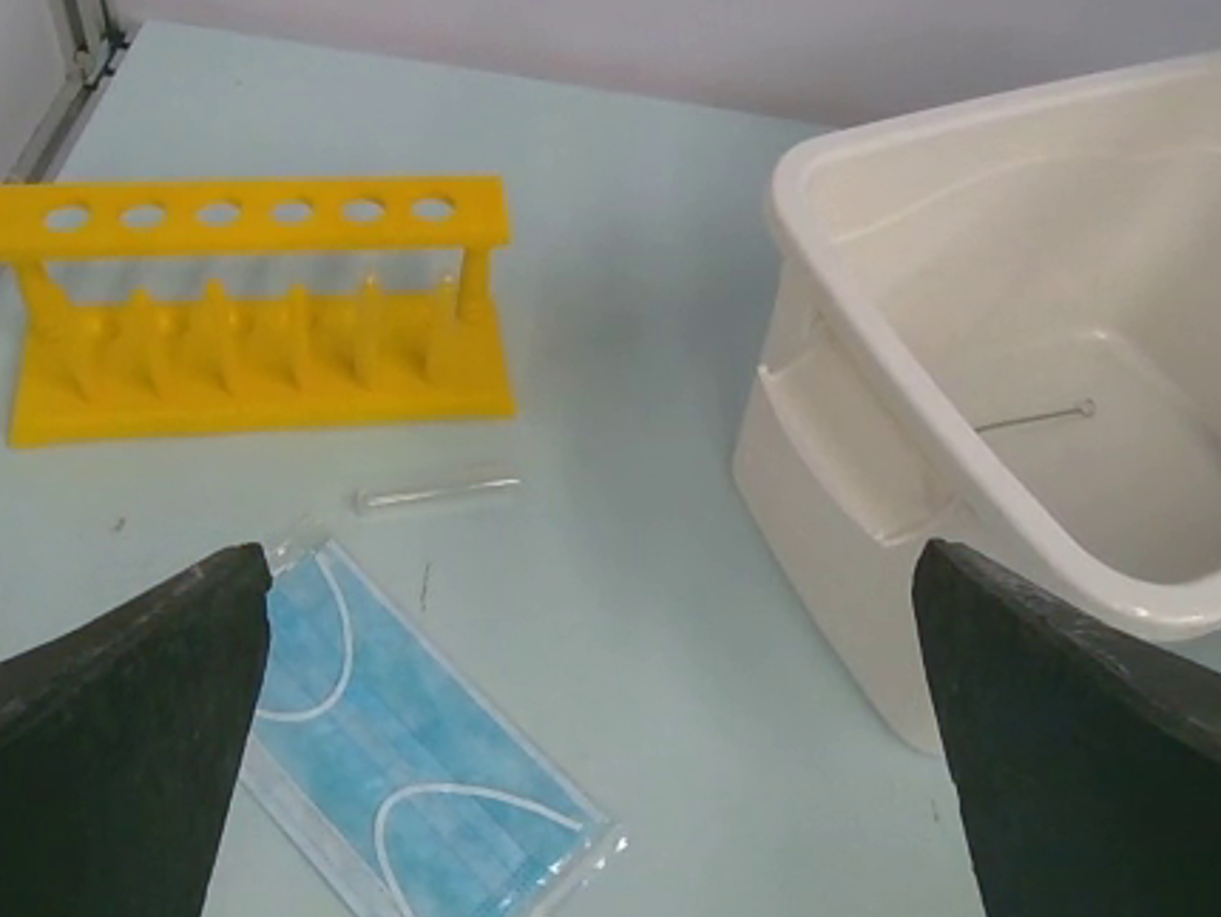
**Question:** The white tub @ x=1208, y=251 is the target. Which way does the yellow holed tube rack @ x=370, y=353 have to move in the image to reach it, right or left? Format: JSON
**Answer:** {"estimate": "right"}

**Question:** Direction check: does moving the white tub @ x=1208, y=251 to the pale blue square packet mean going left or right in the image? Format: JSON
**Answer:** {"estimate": "left"}

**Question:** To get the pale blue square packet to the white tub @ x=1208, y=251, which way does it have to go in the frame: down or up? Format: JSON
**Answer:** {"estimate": "up"}

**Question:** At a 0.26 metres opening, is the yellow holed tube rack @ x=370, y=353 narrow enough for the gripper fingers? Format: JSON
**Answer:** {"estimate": true}

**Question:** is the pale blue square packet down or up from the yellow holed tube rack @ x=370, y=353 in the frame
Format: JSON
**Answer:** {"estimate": "down"}

